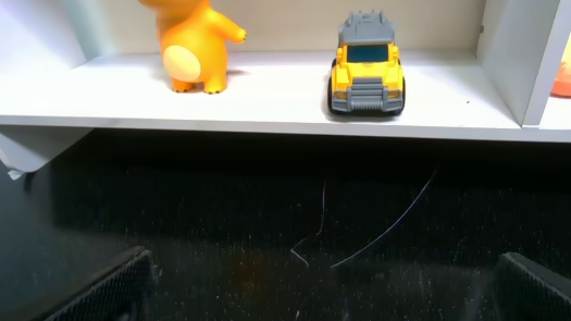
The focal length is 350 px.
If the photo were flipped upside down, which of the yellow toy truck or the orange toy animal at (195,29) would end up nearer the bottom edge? The orange toy animal
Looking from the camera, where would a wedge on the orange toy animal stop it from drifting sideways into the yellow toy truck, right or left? Right
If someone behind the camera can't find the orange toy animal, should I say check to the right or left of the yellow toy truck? Left
